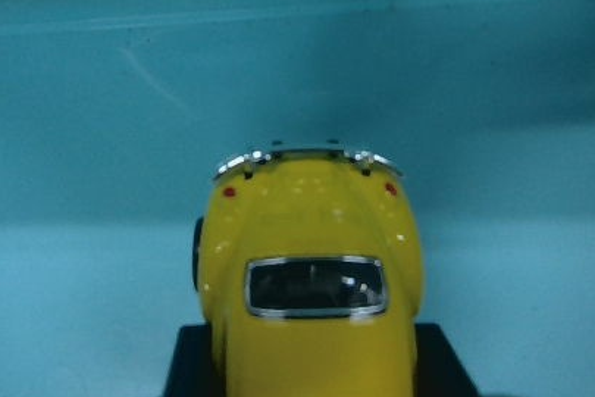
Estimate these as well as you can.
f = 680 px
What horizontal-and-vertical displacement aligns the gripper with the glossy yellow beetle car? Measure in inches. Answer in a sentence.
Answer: To center the glossy yellow beetle car on the tool axis, the gripper moves 0.1 inches left and 1.4 inches up.
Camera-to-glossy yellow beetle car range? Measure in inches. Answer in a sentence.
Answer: The depth of the glossy yellow beetle car is 5.4 inches.
